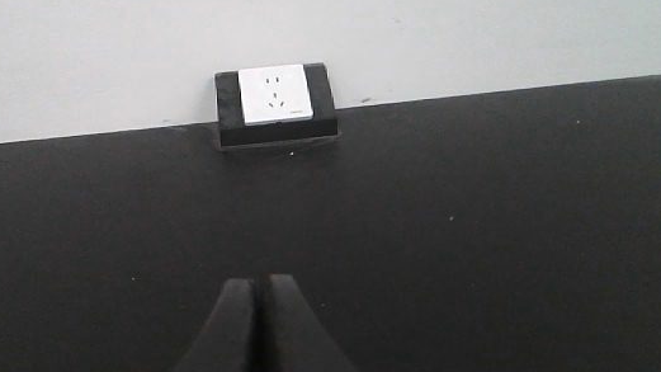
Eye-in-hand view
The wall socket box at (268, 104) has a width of 14 cm.
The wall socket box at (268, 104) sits 77 cm from the camera.
